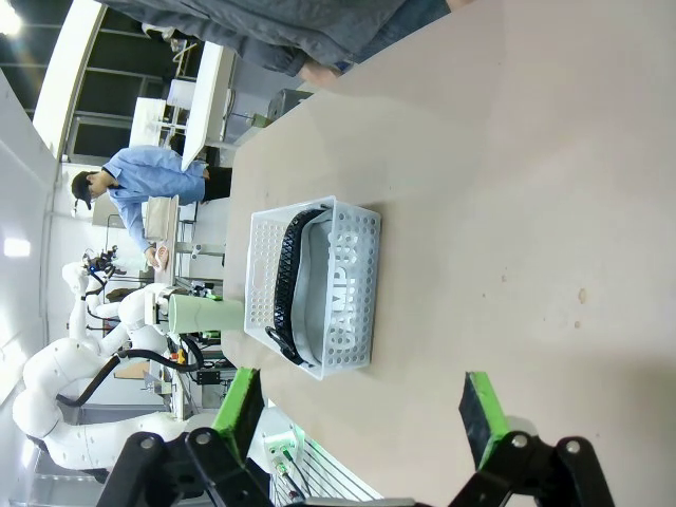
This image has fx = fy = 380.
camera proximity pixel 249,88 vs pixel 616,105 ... Pixel 616,105
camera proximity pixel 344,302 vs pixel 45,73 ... Pixel 344,302
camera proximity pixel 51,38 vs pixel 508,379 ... Pixel 508,379
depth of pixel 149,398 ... 4.6 m
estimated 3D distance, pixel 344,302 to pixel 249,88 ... 3.4 m
